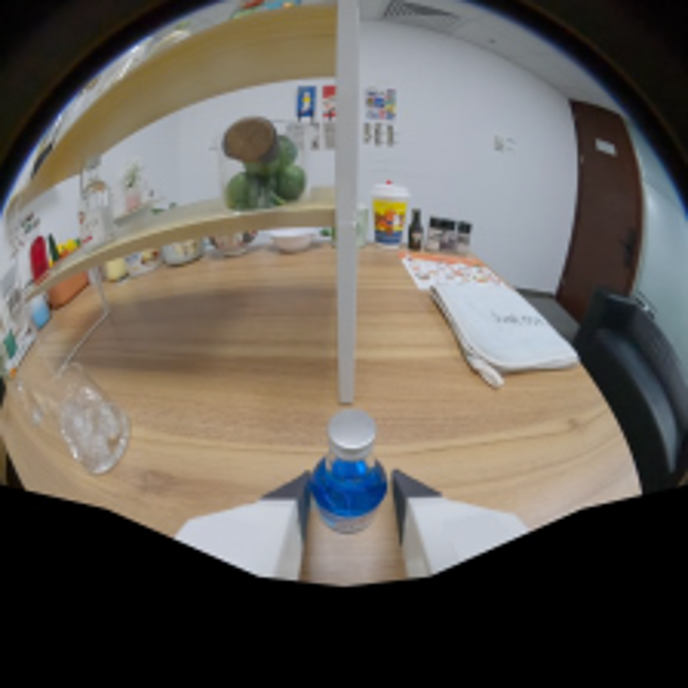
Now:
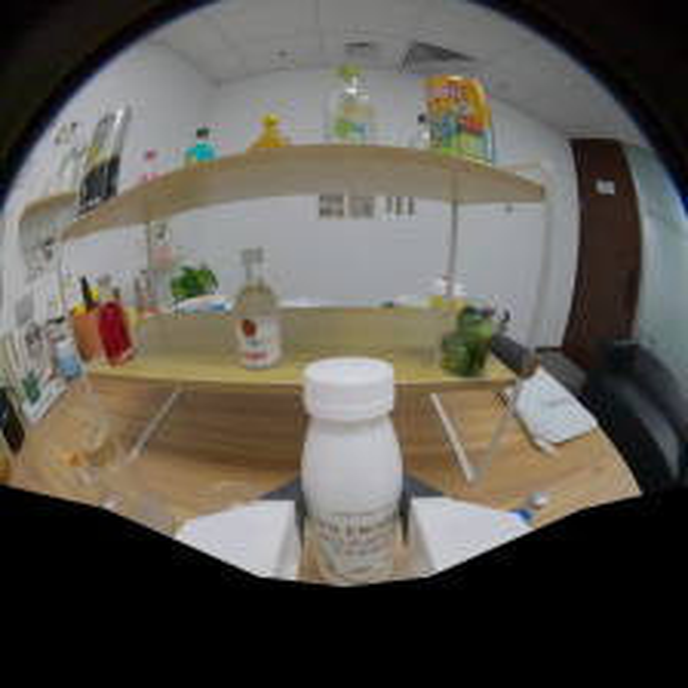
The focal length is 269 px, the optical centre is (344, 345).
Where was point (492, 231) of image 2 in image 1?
[481, 166]
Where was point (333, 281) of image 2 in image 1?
hidden
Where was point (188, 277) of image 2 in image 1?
hidden
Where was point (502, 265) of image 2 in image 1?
[491, 201]
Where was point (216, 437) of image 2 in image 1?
[115, 345]
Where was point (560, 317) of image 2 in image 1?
[555, 264]
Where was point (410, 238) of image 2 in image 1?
[389, 167]
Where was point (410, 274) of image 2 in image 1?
hidden
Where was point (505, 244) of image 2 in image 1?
[494, 180]
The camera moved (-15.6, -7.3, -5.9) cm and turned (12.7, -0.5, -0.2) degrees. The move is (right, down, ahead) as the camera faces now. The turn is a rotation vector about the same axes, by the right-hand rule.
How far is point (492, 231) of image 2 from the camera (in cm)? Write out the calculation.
In image 1: (481, 166)
Lens distortion: too large to triangulate
Depth ~ 182.4 cm
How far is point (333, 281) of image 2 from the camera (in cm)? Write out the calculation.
In image 1: hidden, so can't triangulate
Depth ~ 201.3 cm
